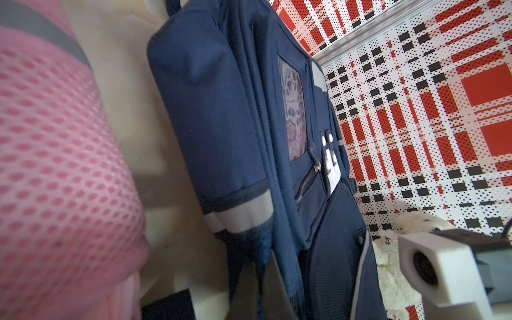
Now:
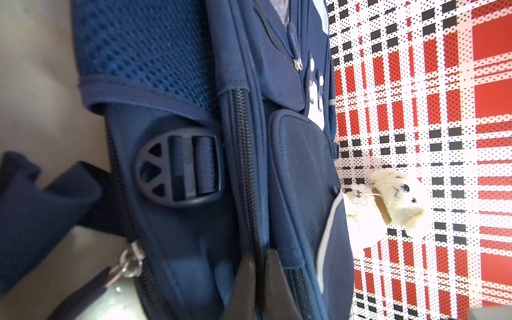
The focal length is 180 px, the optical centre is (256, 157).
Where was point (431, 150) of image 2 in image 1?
[455, 190]
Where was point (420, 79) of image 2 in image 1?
[425, 124]
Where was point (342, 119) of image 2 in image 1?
[357, 164]
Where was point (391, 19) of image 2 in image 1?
[386, 79]
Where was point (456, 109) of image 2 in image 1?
[469, 149]
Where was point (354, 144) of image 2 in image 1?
[373, 188]
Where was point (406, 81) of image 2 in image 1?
[412, 127]
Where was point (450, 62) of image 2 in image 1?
[450, 109]
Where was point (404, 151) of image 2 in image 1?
[427, 193]
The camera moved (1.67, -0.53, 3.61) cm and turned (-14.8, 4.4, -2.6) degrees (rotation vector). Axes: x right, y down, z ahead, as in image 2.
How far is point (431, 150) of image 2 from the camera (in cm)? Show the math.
In image 1: (455, 190)
Lens distortion: small
With the camera's turn undone = (455, 190) rotated by (14.8, -4.4, 2.6) degrees = (423, 150)
Shift in x = 423 - 431 = -8 px, too small to triangulate
Depth by eye ≈ 44.2 cm
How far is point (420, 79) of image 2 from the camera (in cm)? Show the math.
In image 1: (425, 124)
Lens distortion: small
With the camera's turn undone = (425, 124) rotated by (14.8, -4.4, 2.6) degrees = (414, 84)
Shift in x = 414 - 420 = -6 px, too small to triangulate
Depth by eye ≈ 43.3 cm
